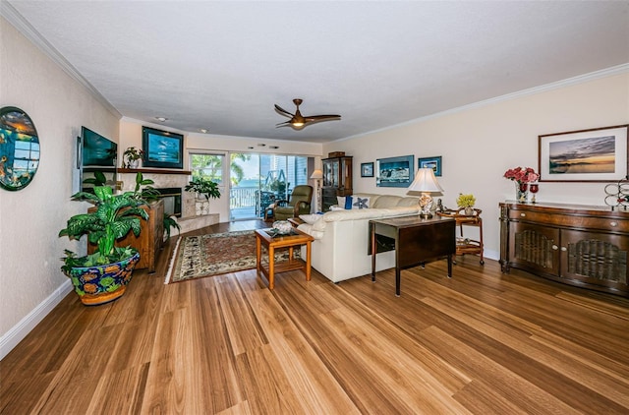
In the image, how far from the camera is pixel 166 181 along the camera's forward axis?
5535 millimetres

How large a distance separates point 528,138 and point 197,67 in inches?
167

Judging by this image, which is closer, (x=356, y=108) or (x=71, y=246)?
(x=71, y=246)

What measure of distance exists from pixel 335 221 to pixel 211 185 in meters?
4.60

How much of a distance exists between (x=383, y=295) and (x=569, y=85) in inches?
132

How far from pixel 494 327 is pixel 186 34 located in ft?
11.4

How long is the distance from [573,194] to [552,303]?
60.0 inches

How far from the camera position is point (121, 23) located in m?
1.90

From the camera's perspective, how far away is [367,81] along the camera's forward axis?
3.00m

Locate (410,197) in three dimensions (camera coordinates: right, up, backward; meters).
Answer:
(1.86, 0.20, -4.82)

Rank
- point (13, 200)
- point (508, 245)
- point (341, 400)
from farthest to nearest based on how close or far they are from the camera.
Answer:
point (508, 245) > point (13, 200) > point (341, 400)

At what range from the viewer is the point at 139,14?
5.88ft

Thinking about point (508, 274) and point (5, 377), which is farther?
point (508, 274)

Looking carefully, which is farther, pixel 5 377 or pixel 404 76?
pixel 404 76

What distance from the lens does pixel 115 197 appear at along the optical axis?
99.1 inches

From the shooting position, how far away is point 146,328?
200cm

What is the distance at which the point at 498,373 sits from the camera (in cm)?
155

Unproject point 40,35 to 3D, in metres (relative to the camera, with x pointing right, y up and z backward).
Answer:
(-2.25, 1.41, -2.04)

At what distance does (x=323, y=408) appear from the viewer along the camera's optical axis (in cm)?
131

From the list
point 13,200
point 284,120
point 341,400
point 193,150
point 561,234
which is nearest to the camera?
point 341,400

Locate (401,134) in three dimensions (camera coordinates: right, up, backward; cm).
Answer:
(184, 155, -525)

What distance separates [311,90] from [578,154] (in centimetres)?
334

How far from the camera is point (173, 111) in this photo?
14.1 ft
